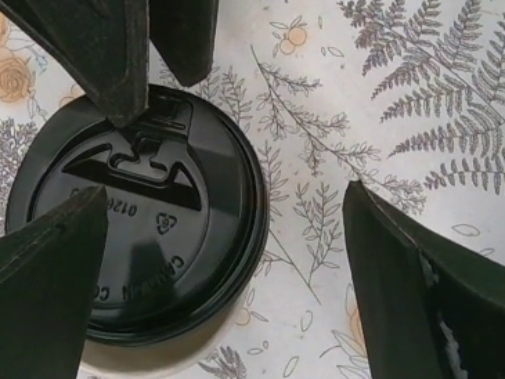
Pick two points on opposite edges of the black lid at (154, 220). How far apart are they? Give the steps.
Physical size ≈ 8.7 cm
Edges: (67, 106), (221, 307)
Apparent size = √((221 - 67)² + (307 - 106)²) = 253 px
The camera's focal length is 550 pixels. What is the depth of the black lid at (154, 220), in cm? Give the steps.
Depth = focal length · physical size / apparent size = 550 · 8.7 / 253 = 18.9 cm
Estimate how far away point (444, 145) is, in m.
0.269
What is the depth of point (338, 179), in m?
0.279
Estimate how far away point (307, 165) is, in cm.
28.2
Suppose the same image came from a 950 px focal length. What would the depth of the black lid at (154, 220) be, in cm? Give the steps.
Depth = focal length · physical size / apparent size = 950 · 8.7 / 253 = 32.7 cm
